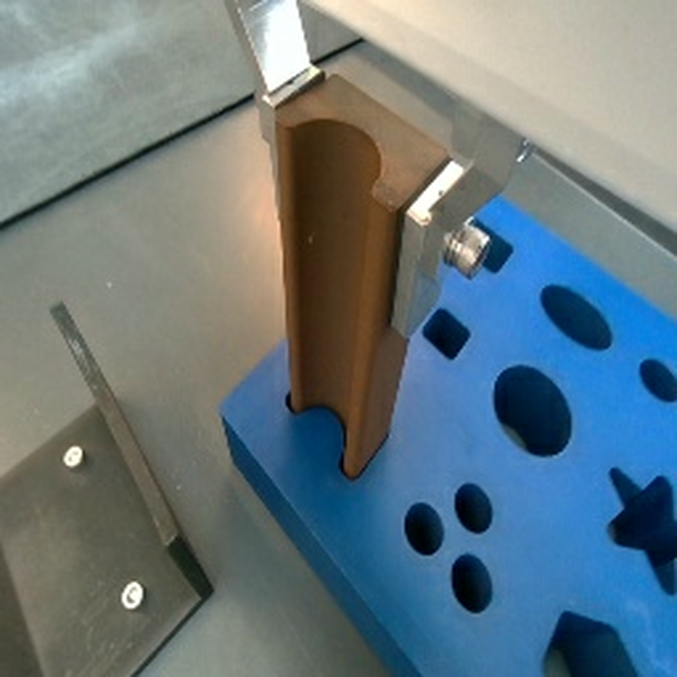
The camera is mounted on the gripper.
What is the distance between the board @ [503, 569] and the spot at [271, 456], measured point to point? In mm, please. 114
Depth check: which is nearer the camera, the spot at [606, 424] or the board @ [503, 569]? board @ [503, 569]
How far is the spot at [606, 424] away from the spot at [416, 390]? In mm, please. 103
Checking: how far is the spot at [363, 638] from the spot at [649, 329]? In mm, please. 220
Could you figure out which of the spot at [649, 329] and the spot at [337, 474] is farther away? spot at [649, 329]
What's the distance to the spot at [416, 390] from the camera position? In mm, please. 224
